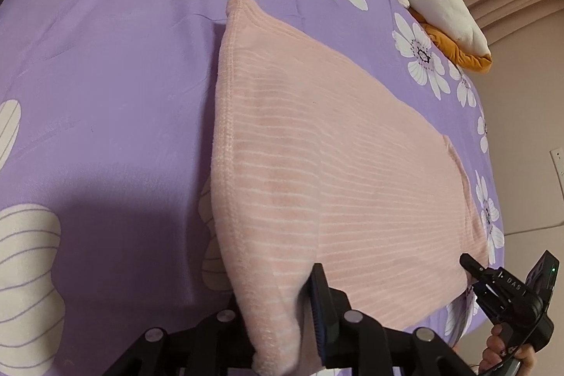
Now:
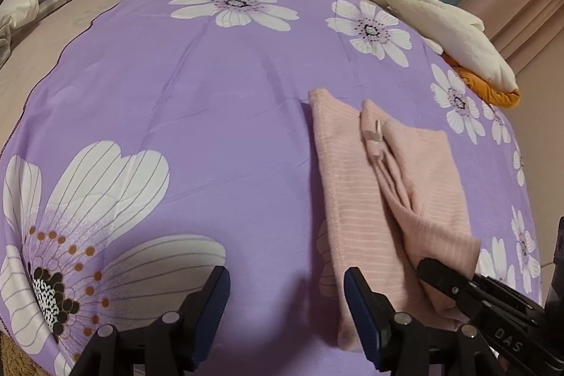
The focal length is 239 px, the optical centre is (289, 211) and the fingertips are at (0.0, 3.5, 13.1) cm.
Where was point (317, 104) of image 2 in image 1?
[235, 12]
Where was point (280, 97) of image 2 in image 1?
[182, 14]
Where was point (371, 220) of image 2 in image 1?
[290, 172]
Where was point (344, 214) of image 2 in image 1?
[243, 158]
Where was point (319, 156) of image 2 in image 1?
[219, 71]
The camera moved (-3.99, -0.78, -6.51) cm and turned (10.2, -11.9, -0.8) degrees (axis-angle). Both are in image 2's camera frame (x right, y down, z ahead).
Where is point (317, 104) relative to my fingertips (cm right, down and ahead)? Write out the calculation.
Match in image 1: (235, 12)
Lens distortion: too large to triangulate
Estimated depth: about 21.4 cm
Right of the camera: about 2.7 cm
Down from the camera: about -10.5 cm
From the fingertips = (right, down, depth) - fingertips = (2.7, -10.5, 21.4) - (0.0, 3.5, 13.1) = (2.7, -14.0, 8.3) cm
If I closed now, would that point be between the fingertips? no
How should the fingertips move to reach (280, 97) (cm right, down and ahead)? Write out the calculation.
Match in image 1: (182, 14)
Lens distortion: too large to triangulate
Estimated depth: about 22.5 cm
Right of the camera: about -0.9 cm
Down from the camera: about -11.7 cm
From the fingertips = (right, down, depth) - fingertips = (-0.9, -11.7, 22.5) - (0.0, 3.5, 13.1) = (-0.9, -15.2, 9.4) cm
If I closed now, would that point be between the fingertips? no
